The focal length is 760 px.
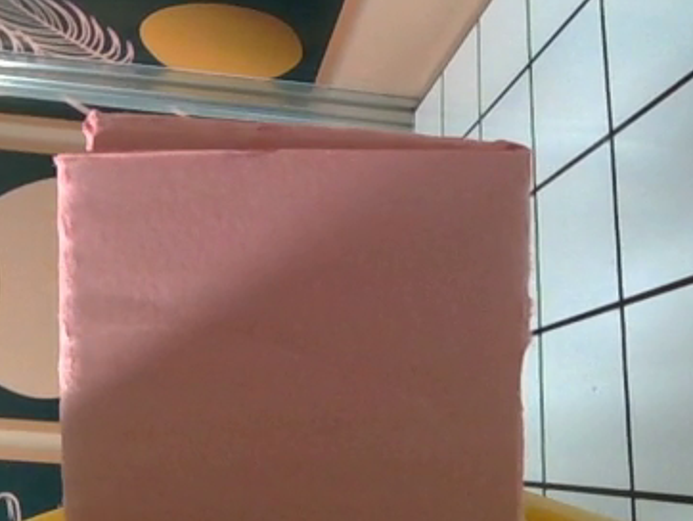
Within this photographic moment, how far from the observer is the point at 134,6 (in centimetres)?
75.6

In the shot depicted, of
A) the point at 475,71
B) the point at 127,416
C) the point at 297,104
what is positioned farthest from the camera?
the point at 297,104

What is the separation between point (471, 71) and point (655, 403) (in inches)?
15.54

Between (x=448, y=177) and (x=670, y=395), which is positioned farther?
(x=670, y=395)

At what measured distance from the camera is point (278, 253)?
6.4 cm

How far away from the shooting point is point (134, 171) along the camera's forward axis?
0.205 feet

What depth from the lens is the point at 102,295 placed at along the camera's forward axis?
0.063 meters

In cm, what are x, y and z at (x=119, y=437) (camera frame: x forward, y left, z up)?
(6.4, 2.0, -1.5)

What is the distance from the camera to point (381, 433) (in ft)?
0.220

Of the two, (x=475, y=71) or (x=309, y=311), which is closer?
(x=309, y=311)

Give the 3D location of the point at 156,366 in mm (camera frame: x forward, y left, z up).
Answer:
(64, 16, -9)

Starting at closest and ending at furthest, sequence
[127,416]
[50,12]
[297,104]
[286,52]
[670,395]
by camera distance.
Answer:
1. [127,416]
2. [670,395]
3. [50,12]
4. [286,52]
5. [297,104]

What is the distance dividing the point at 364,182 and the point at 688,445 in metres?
0.350

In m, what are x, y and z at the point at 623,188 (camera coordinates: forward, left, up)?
(0.437, -0.154, 0.040)

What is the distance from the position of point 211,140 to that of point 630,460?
394mm

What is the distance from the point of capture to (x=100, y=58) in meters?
0.857

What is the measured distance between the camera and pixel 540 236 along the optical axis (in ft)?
1.754

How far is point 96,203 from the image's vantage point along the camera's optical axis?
0.205ft

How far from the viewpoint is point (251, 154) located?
6.4 centimetres

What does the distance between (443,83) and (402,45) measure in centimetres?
7.2

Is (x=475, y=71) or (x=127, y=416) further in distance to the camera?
(x=475, y=71)

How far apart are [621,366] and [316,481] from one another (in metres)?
0.390

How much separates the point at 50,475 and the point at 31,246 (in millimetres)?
256
